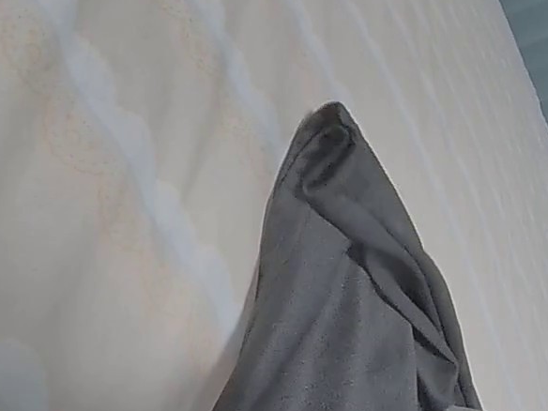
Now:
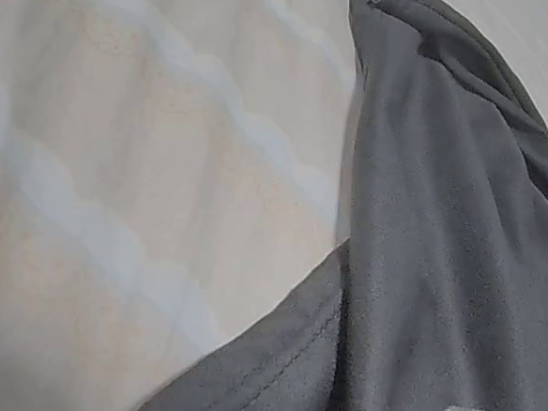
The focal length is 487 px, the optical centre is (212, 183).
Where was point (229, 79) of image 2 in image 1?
[34, 363]
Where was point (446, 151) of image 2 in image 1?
out of view
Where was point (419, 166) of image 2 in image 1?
out of view
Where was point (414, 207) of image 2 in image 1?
out of view
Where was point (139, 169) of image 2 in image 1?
out of view
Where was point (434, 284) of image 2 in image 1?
out of view
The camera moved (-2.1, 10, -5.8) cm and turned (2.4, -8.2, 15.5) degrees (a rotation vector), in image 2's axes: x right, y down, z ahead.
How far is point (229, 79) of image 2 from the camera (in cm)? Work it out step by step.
Same point in image 1: (34, 363)
Lens distortion: too large to triangulate
Depth by eye: about 18.0 cm
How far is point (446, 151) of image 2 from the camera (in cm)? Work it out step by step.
Same point in image 1: out of view, so can't triangulate
Depth by eye: about 23.1 cm
